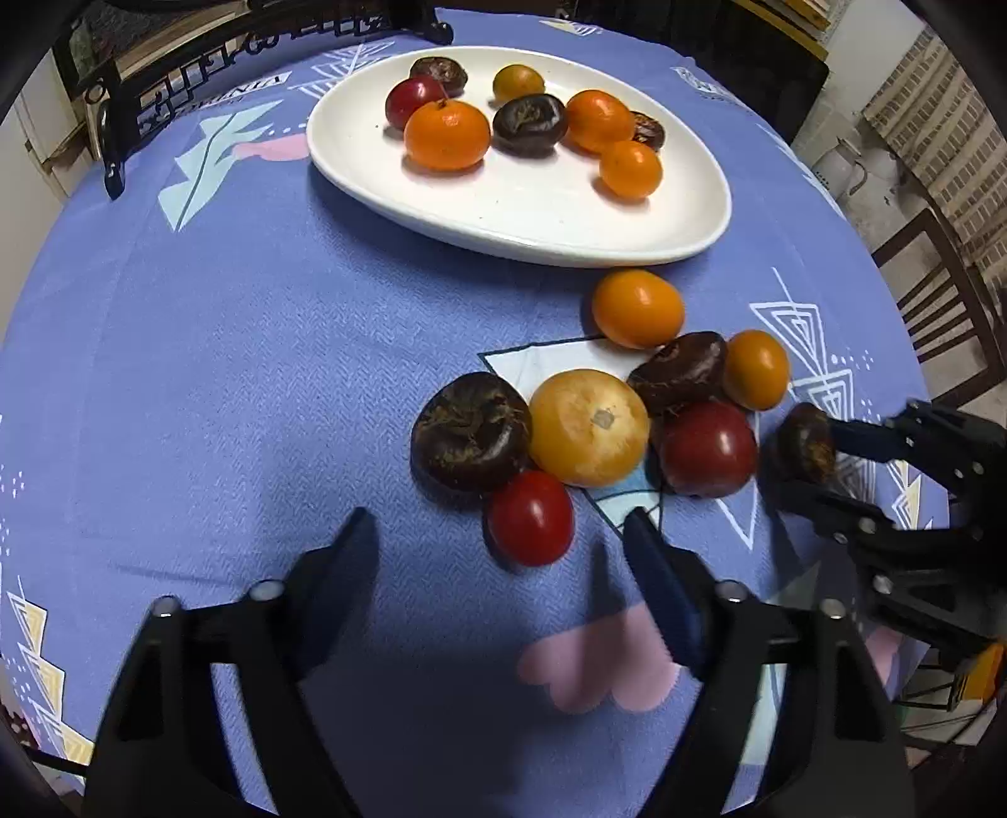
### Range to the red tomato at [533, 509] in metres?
0.113 metres

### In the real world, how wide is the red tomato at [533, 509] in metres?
0.027 metres

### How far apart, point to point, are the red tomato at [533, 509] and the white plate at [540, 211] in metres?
0.146 metres

